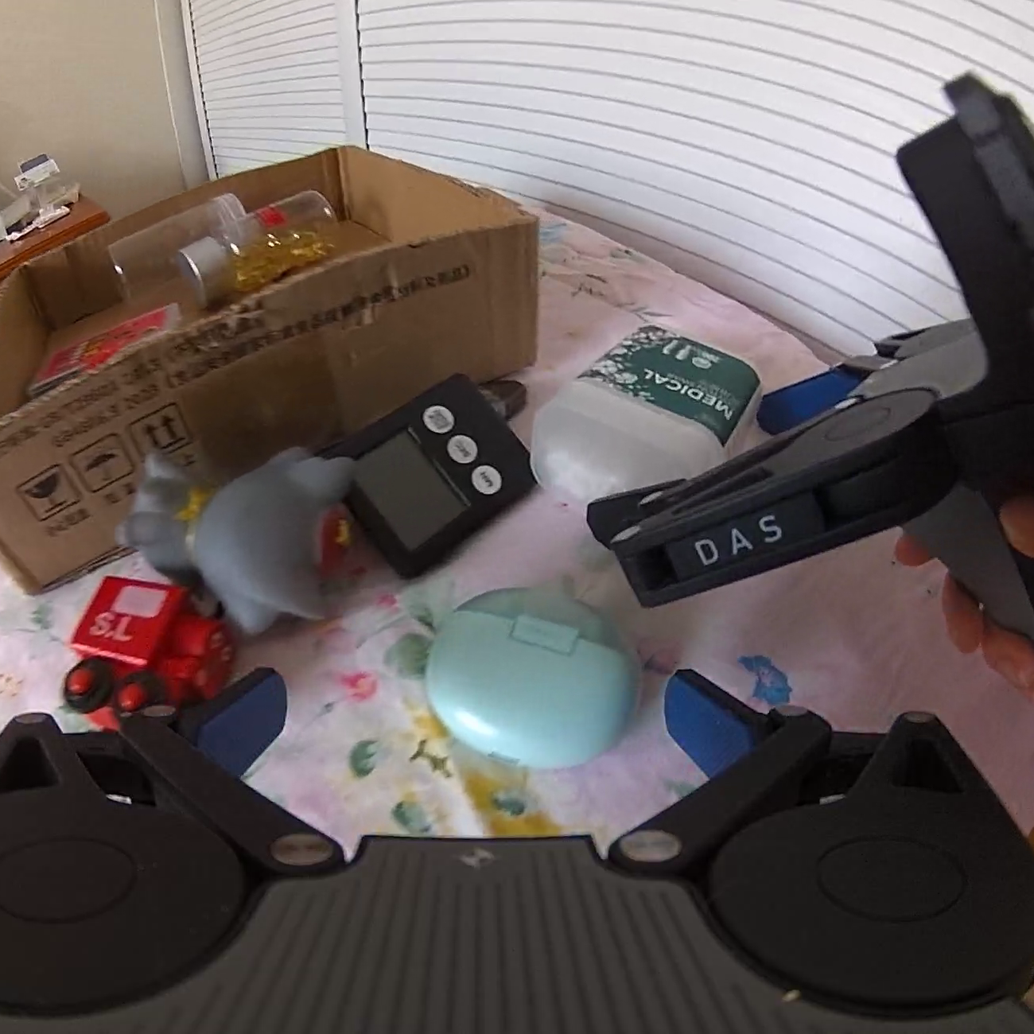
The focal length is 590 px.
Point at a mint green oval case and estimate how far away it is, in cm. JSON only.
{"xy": [534, 686], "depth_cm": 14.9}
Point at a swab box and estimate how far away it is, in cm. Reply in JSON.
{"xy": [647, 412], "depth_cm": 18.6}
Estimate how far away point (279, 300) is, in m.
0.178
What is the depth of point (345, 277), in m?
0.186
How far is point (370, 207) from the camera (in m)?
0.354
